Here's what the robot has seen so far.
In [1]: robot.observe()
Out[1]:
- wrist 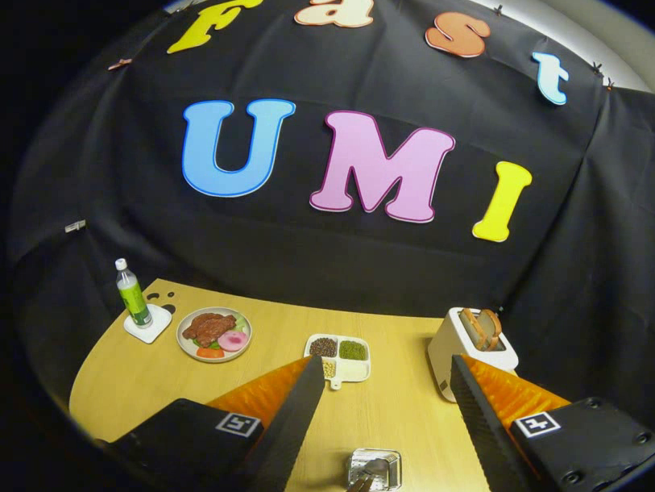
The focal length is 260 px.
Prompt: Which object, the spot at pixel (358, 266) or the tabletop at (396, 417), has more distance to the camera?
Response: The spot at pixel (358, 266).

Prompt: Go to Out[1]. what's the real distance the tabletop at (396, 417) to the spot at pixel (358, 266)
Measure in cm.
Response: 51.1 cm.

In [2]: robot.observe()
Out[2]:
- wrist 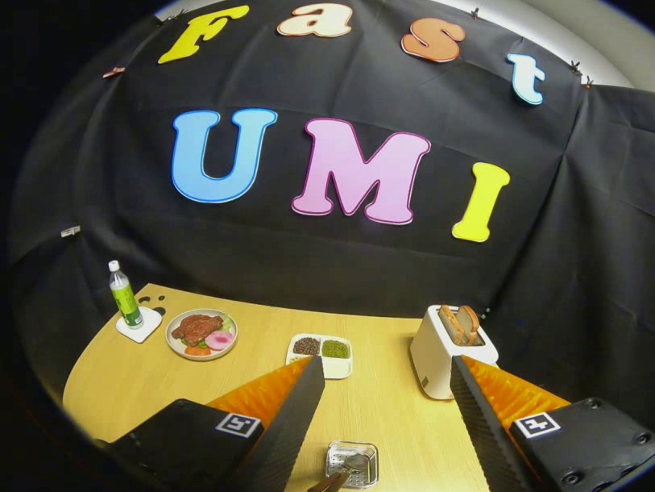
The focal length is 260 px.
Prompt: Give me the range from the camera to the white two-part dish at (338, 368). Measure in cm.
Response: 56.1 cm.

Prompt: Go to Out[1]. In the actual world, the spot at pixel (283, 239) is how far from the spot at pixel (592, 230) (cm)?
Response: 107.3 cm.

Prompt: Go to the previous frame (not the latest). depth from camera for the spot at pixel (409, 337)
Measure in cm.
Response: 69.7 cm.

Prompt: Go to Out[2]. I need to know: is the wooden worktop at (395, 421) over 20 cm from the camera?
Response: Yes.

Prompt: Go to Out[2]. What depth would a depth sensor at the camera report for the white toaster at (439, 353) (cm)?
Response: 44.6 cm.

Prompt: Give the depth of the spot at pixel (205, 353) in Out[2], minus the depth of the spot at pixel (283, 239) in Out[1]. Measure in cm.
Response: -21.6 cm.

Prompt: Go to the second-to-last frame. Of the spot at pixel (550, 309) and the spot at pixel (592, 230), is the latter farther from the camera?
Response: No.

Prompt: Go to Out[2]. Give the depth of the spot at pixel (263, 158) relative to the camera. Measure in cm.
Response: 70.4 cm.

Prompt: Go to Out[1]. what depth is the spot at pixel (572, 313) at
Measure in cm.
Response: 63.4 cm.

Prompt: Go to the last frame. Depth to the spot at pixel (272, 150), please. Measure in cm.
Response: 69.6 cm.

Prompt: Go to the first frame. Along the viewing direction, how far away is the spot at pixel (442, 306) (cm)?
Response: 87.8 cm.

